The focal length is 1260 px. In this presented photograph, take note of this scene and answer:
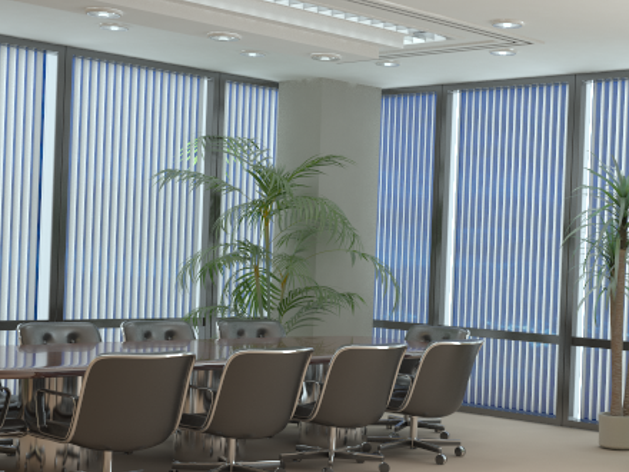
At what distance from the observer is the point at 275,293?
37.8 feet

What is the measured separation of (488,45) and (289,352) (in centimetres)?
328

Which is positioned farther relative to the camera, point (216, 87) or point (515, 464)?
point (216, 87)

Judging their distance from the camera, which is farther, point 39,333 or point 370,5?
point 39,333

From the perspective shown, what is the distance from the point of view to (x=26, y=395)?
301 inches

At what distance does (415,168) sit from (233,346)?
406 centimetres

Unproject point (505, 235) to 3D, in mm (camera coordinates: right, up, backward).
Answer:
(1741, 6, -11399)

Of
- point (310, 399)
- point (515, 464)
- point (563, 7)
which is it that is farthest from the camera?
point (310, 399)

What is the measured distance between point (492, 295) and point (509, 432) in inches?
65.2

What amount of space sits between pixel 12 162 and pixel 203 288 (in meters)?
2.17

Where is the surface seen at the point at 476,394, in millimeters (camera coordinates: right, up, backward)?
(1493, -1456, -11492)

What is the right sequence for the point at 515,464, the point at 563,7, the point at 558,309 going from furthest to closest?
the point at 558,309, the point at 515,464, the point at 563,7

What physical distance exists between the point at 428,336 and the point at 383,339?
45 centimetres

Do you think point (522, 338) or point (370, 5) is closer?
point (370, 5)

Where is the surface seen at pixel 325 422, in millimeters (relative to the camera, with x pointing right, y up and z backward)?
(71, -1181, -7975)

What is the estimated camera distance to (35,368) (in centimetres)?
692

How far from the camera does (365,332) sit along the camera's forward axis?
12.2 metres

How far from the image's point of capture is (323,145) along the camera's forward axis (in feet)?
38.7

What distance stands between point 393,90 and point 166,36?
3.02m

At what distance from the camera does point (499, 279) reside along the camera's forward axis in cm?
1143

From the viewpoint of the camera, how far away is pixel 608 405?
34.3ft

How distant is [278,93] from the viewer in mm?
12403

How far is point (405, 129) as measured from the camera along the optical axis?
12.4 meters
